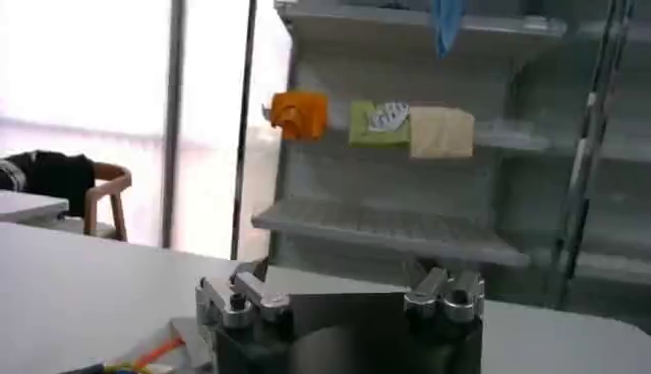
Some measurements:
### What's the depth of the shirt at <442, 133> in this frame?
a: 103cm
b: 190cm
c: 56cm
a

### Compare the depth of the spot at <442, 232> and the spot at <451, 192>. Which is farther?
a: the spot at <451, 192>
b: the spot at <442, 232>
a

### What's the distance to the spot at <271, 79> from the camera position?
a: 149cm
b: 449cm
c: 779cm
d: 259cm
a

